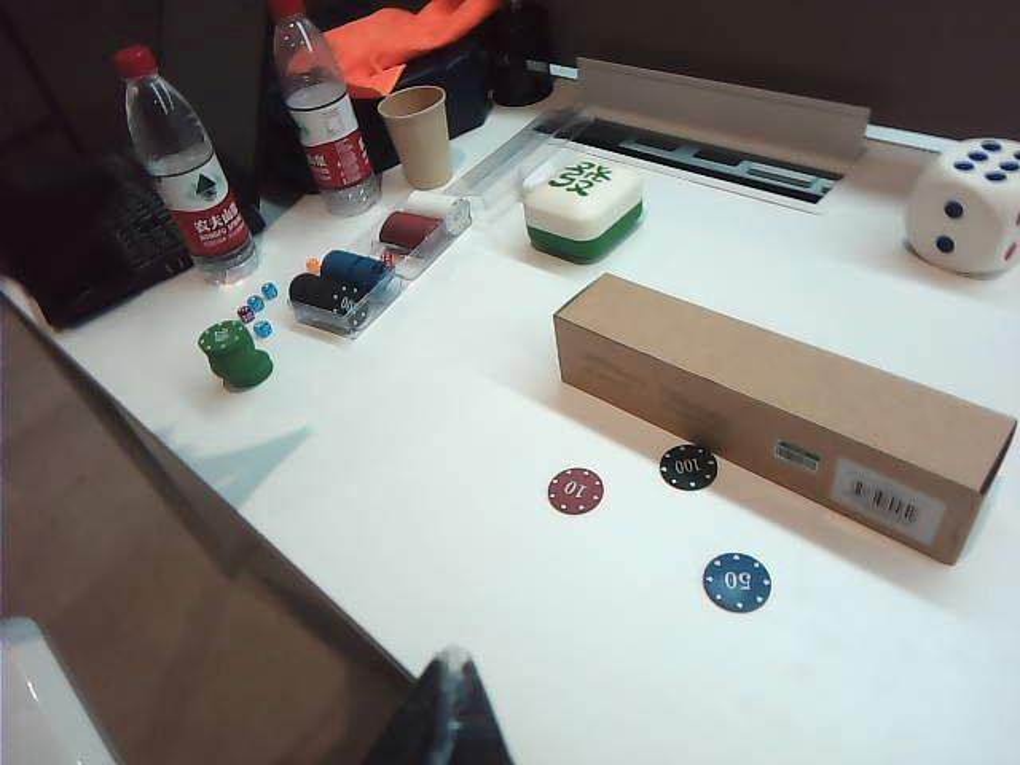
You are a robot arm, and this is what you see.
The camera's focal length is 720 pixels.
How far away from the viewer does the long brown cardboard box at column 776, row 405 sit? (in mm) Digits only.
441
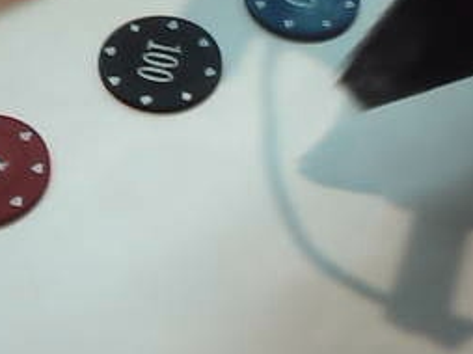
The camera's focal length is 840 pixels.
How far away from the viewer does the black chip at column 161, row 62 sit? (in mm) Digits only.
263
